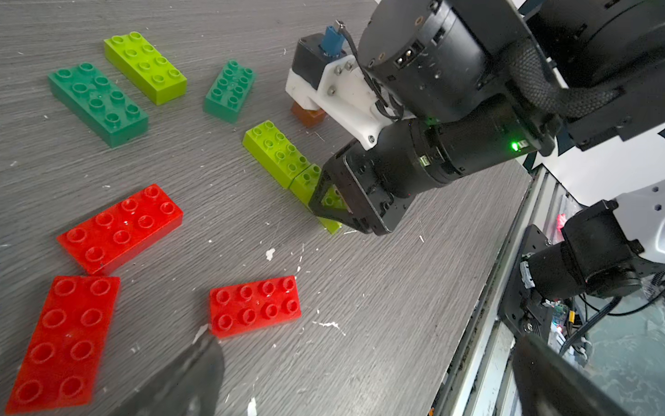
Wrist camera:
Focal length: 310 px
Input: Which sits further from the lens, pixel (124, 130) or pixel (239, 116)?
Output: That's pixel (239, 116).
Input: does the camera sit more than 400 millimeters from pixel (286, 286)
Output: nope
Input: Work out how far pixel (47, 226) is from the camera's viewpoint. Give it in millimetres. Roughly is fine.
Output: I'd estimate 227 millimeters.
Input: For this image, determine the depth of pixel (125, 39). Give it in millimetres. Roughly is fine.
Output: 296 millimeters from the camera.
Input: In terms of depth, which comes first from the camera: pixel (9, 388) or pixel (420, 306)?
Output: Pixel (9, 388) is in front.
